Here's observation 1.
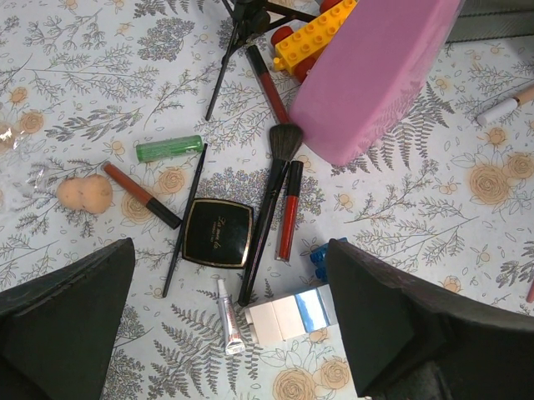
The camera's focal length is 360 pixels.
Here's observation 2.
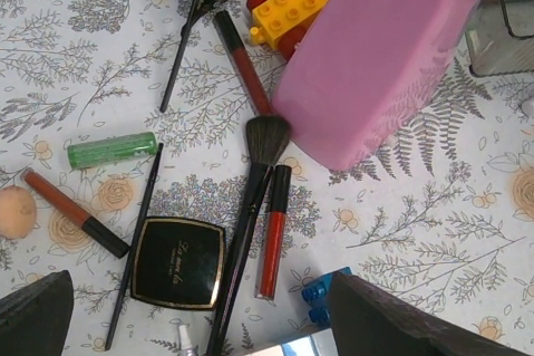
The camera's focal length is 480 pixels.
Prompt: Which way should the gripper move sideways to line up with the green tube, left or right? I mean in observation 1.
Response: Left

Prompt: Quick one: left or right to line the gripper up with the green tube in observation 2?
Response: Left

